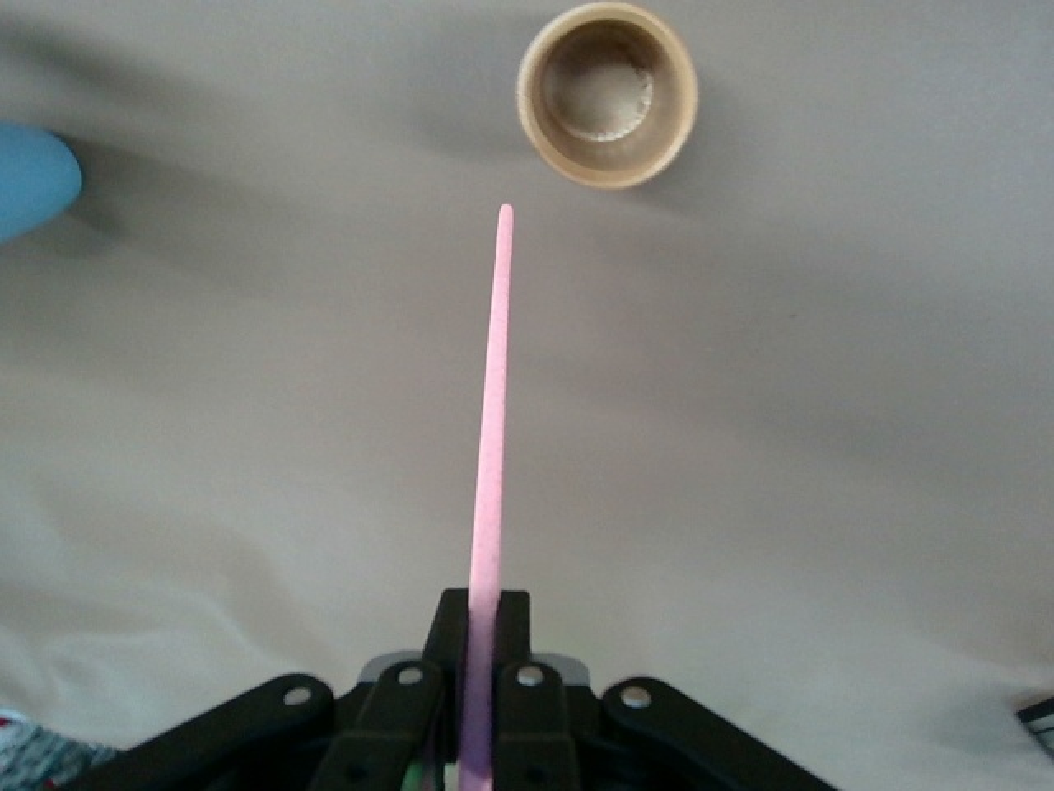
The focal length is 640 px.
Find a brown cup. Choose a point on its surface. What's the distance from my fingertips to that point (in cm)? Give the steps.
Where the fingertips would meet: at (489, 630), depth ~ 16.4 cm
Brown cup: at (605, 89), depth ~ 40.2 cm
Ahead = object depth - fingertip depth = 40.2 - 16.4 = 23.8 cm
Right of the fingertips ~ 5.8 cm
Down from the fingertips ~ -25.5 cm
Straight-line distance = sqrt(ahead**2 + right**2 + down**2) = sqrt(23.8**2 + 5.8**2 + (-25.5)**2) = 35.4 cm
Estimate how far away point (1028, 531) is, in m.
0.546
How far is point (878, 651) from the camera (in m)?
0.625
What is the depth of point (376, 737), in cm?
9.4
